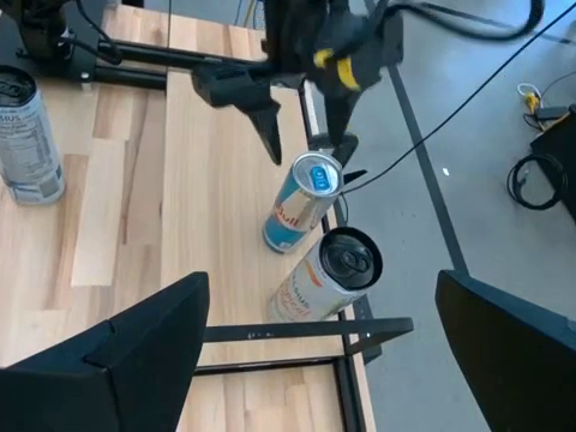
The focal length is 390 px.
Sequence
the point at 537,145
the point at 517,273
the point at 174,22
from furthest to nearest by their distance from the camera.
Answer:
the point at 537,145 → the point at 517,273 → the point at 174,22

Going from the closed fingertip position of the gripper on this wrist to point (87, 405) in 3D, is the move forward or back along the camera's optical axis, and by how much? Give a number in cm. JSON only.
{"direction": "back", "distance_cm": 5.5}

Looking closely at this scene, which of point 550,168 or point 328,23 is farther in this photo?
point 550,168

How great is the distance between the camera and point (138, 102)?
568 millimetres

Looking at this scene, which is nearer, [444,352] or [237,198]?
[237,198]

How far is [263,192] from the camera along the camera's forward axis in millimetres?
502

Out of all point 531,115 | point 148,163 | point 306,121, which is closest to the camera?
point 148,163

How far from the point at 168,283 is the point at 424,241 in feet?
4.87

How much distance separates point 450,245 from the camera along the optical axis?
5.714ft

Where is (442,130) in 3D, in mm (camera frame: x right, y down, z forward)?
(852, -474, 2139)

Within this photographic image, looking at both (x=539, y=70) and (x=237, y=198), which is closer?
(x=237, y=198)

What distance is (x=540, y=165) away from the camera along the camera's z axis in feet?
7.02

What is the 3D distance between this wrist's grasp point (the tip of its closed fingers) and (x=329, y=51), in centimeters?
21.2

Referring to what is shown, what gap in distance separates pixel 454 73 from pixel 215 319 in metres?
2.56

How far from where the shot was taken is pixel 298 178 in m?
0.36

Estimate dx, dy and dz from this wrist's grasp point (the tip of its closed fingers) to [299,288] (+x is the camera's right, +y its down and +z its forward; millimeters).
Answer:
(-2, 43, 225)

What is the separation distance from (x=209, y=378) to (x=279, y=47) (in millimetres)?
338

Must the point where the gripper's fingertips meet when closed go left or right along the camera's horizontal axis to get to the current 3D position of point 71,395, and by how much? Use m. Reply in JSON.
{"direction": "left", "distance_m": 0.040}

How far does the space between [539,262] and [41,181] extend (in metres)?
2.07

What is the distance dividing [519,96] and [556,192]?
98.1 centimetres

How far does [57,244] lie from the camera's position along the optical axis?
0.44 metres

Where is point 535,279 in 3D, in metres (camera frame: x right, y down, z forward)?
(1.157, 0.294, 1.792)

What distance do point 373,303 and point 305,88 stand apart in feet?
3.39

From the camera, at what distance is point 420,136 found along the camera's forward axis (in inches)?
80.88

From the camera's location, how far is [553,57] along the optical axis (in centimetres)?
299.0

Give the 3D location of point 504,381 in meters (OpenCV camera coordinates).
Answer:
(0.044, 0.033, 0.078)

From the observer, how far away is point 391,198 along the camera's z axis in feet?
5.82
